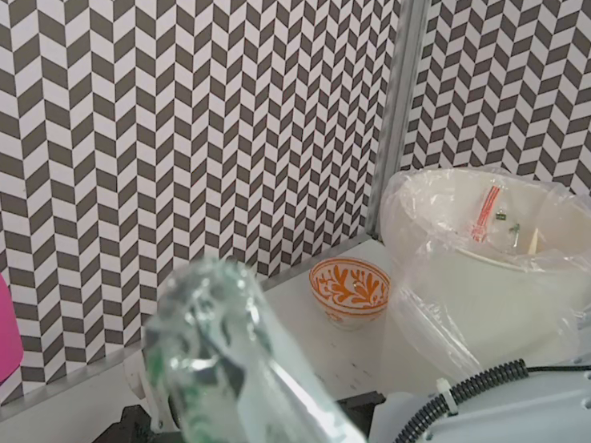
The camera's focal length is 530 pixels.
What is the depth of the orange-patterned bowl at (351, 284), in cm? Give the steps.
True size: about 9.6 cm
Edge pixels: (336, 257), (368, 321)
Size in pixels = sqrt((368 - 336)^2 + (321 - 257)^2) = 72 px
Distance from the camera = focal length * true size / size in pixels = 530 * 9.6 / 72 = 70.7 cm
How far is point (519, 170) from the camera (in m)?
0.74
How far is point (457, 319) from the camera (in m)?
0.45
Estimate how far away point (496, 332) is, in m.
0.44
